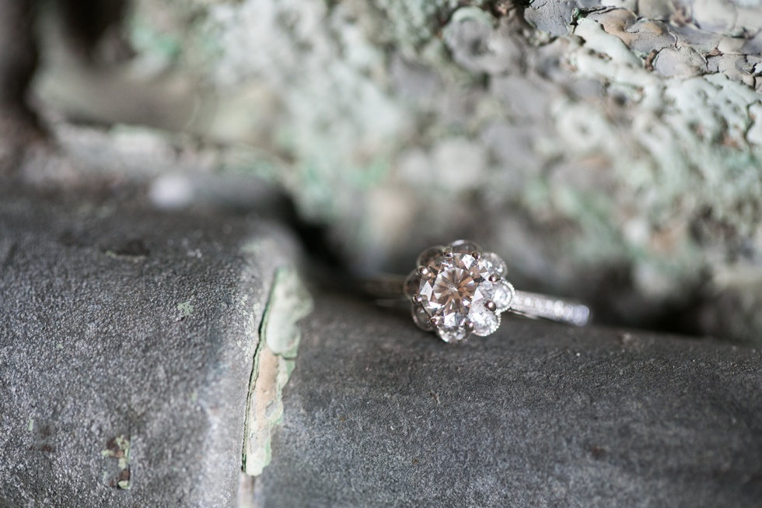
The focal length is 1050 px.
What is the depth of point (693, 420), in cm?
7.7
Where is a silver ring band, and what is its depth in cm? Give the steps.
Location: (516, 307)
Edge pixels: (359, 284), (591, 313)
Span in pixels = √((591 - 359)² + (313 - 284)²) = 234 px
Physical span ≈ 2.1 cm
Distance from the camera = focal length · physical span / span in pixels = 1050 · 2.1 / 234 = 9.4 cm
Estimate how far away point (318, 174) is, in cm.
10.6
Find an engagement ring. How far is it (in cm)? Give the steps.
Location: (469, 292)
Edge pixels: (366, 282), (588, 311)
Span in pixels = √((588 - 366)² + (311 - 282)²) = 224 px
Physical span ≈ 1.9 cm
Distance from the camera = focal length · physical span / span in pixels = 1050 · 1.9 / 224 = 8.9 cm
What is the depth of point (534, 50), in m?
0.090
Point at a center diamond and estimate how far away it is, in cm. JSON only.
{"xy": [456, 289], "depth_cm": 8.8}
